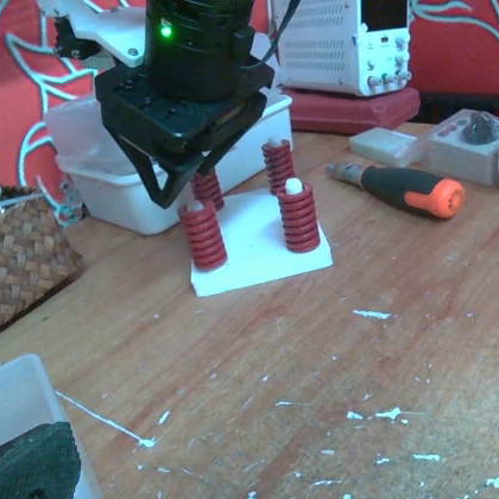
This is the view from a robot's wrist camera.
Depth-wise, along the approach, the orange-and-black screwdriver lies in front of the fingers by 35.0 cm.
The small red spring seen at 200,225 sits 29.3 cm from the gripper's fingertips.
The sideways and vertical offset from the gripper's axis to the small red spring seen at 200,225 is 7.9 cm to the left and 4.7 cm down.
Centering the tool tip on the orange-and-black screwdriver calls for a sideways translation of 10.1 cm to the right.
